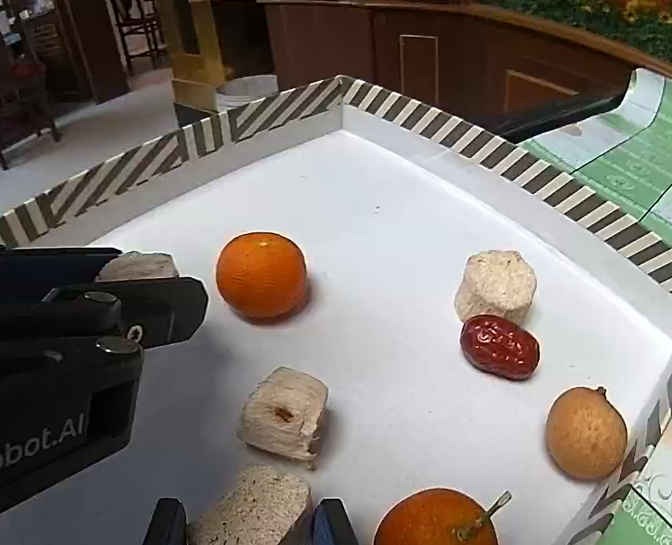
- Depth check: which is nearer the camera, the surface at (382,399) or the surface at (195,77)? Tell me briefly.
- The surface at (382,399).
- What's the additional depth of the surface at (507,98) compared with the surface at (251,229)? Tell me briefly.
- by 1012 millimetres
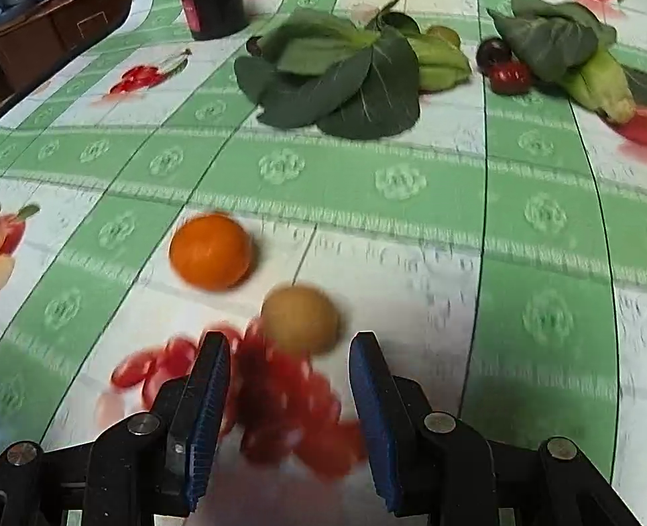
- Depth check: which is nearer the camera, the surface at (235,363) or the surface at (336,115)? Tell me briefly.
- The surface at (235,363).
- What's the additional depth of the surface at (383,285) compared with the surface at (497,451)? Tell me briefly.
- by 76 millimetres
